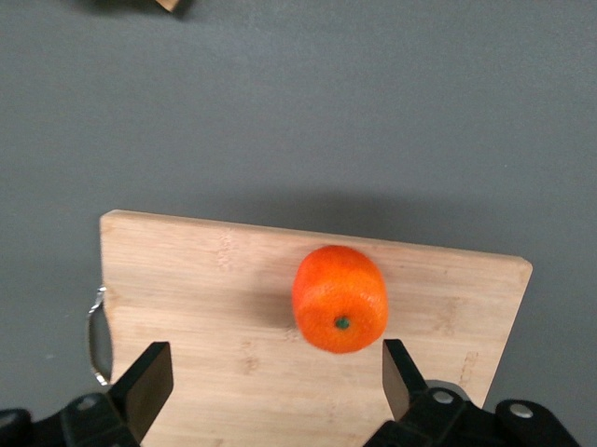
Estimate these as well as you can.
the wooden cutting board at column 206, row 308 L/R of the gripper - left
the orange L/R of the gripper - right
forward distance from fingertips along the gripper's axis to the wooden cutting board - 12.2 cm
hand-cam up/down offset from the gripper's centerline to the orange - up: 1.3 cm
